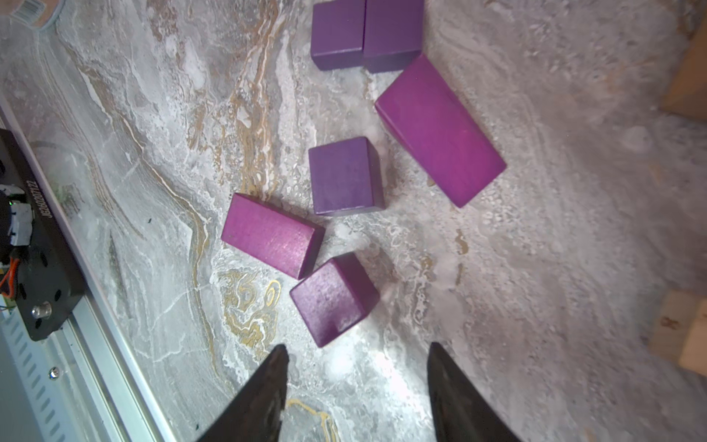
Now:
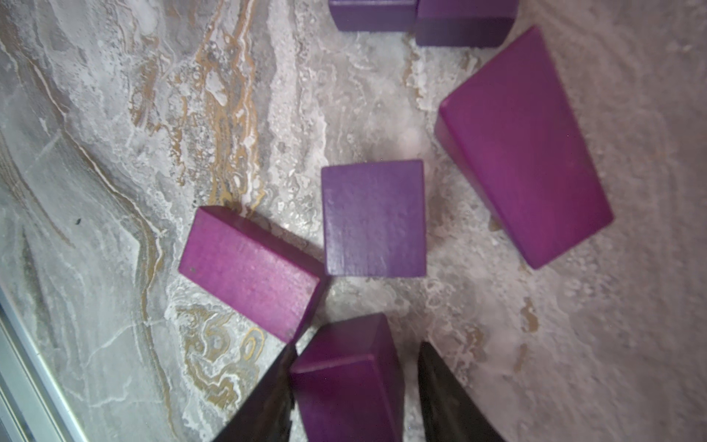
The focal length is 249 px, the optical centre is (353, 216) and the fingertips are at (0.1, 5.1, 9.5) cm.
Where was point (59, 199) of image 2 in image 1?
[136, 206]
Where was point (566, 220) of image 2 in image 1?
[470, 169]
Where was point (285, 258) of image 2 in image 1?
[291, 218]
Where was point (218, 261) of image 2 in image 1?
[247, 227]
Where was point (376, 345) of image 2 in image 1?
[348, 260]
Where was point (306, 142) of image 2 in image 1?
[303, 144]
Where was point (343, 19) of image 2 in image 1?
[321, 63]
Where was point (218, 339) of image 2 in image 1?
[248, 293]
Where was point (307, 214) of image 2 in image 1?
[307, 192]
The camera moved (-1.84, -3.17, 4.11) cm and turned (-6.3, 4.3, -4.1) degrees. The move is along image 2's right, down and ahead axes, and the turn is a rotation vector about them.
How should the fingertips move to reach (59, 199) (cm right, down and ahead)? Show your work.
In image 1: (136, 206)
Lens distortion: small
With the camera's turn undone = (136, 206) rotated by (6.3, -4.3, 4.1) degrees = (100, 159)
Disparity in x = 100 - 59 = 41 px
Pixels from centre = 100 - 353 = -253 px
Depth = (focal length * move right - pixels from centre * move ahead) / disparity = (249 * (-1.84) - (-253) * 4.11) / 41 = (-458.16 - (-1039.83)) / 41 = 581.67 / 41 = 14.2 cm
Right of the camera ≈ -16.9 cm
Down from the camera ≈ -0.9 cm
From the fingertips = (right, down, depth) - fingertips = (-16.9, -0.9, 14.2) - (0.1, 5.1, 9.5) = (-17.0, -6.0, 4.7) cm
Between the fingers? no
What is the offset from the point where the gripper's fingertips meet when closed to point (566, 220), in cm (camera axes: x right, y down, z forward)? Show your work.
In image 1: (470, 169)
Lens distortion: small
With the camera's turn undone = (470, 169) rotated by (6.3, -4.3, 4.1) degrees = (454, 150)
Disparity in x = 454 - 566 = -112 px
Pixels from centre = 454 - 353 = 101 px
Depth = (focal length * move right - pixels from centre * move ahead) / disparity = (249 * (-1.84) - 101 * 4.11) / (-112) = (-458.16 - 415.11) / (-112) = -873.27 / (-112) = 7.8 cm
Right of the camera = (x - centre x) * depth / focal length = (566 - 353) * 7.8 / 249 = 6.7 cm
Down from the camera = (y - centre y) * depth / focal length = (220 - 216) * 7.8 / 249 = 0.1 cm
From the fingertips = (right, down, depth) - fingertips = (6.7, 0.1, 7.8) - (0.1, 5.1, 9.5) = (6.6, -5.0, -1.7) cm
Between the fingers? no
